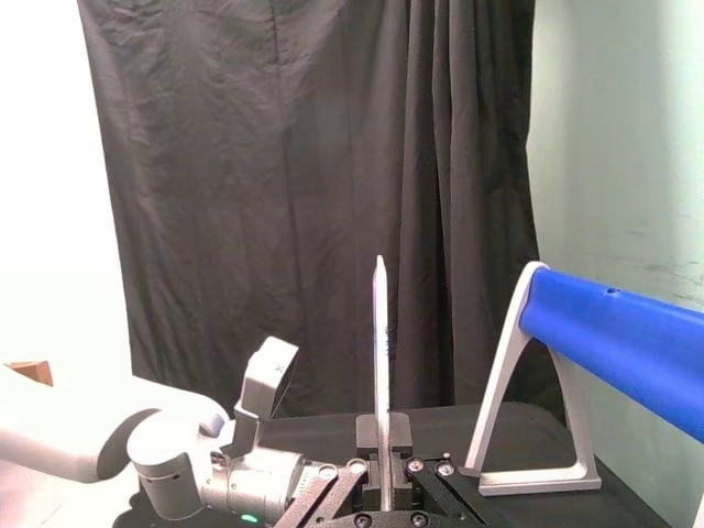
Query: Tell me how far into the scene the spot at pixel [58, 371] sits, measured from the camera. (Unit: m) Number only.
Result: 2.32
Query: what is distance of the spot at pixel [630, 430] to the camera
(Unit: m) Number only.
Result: 0.93
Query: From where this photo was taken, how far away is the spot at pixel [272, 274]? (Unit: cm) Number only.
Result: 132
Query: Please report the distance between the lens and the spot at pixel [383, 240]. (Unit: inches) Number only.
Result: 45
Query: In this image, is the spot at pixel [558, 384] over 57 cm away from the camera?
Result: Yes.
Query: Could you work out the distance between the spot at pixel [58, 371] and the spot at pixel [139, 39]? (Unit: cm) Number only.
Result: 183
